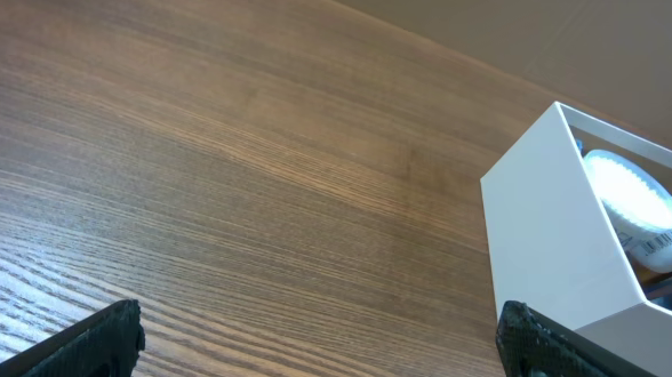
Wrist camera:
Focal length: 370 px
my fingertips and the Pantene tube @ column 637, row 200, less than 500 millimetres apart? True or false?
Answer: True.
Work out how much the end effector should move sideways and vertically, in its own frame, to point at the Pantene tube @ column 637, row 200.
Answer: Right 244 millimetres and down 61 millimetres.
